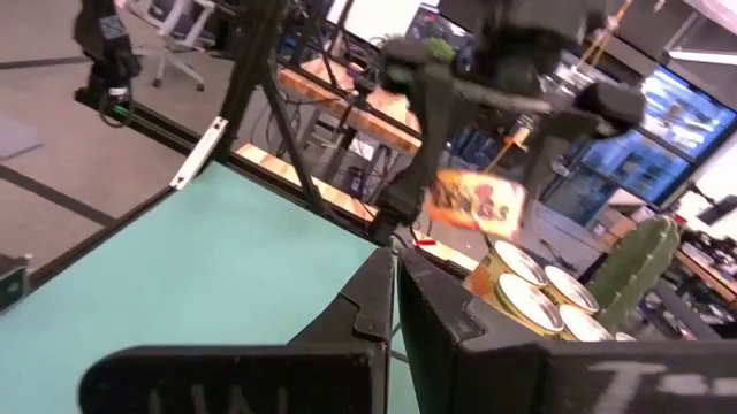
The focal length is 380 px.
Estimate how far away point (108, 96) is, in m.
0.718
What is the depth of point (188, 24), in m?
3.179
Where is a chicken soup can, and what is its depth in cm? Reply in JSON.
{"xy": [515, 298], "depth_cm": 33.4}
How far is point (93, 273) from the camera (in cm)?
42.9
